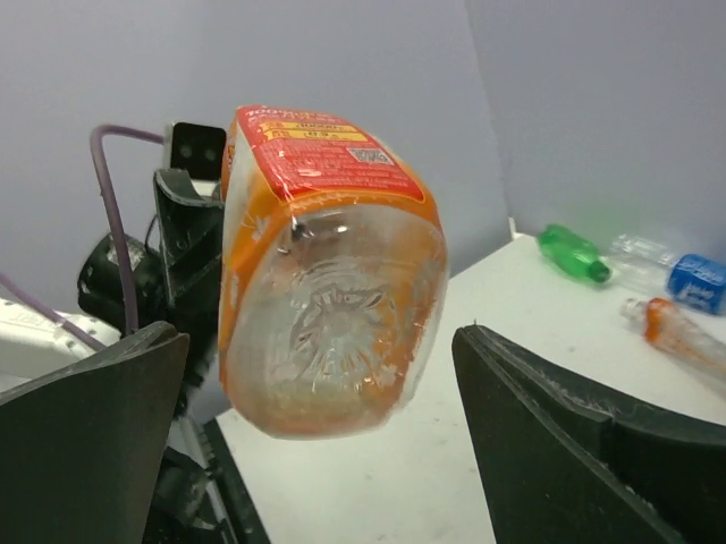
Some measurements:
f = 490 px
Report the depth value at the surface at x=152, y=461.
11.8 centimetres
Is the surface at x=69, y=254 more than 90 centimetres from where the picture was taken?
Nope
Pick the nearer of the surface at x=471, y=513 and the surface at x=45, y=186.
The surface at x=471, y=513
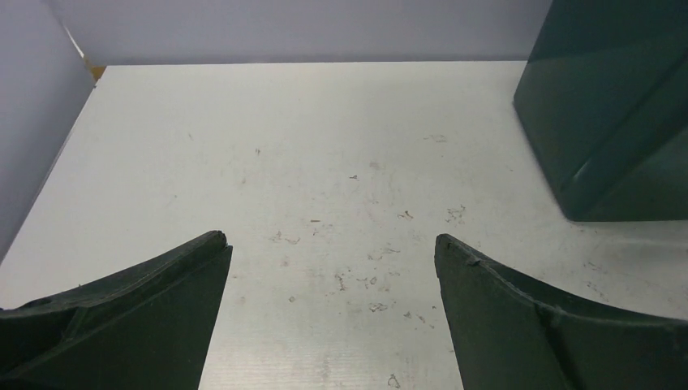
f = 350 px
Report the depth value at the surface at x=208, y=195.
49.5 centimetres
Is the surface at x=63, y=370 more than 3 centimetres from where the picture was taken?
Yep
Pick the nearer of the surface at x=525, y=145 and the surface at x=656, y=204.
The surface at x=656, y=204
